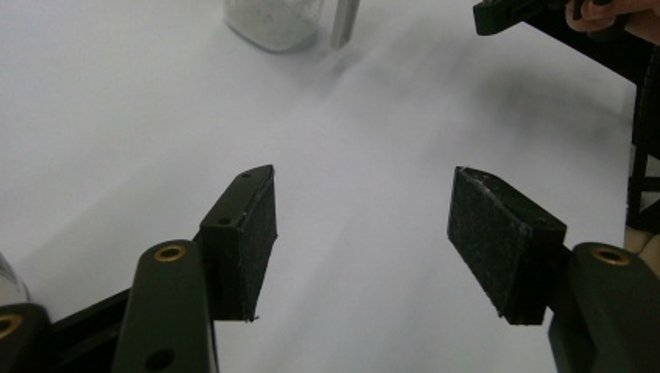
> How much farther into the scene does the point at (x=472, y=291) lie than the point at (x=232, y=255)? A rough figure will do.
15cm
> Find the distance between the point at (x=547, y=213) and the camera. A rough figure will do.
8cm
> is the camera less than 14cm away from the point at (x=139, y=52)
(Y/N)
N
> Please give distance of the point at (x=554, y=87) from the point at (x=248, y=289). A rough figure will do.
40cm
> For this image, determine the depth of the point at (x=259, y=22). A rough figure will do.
28cm
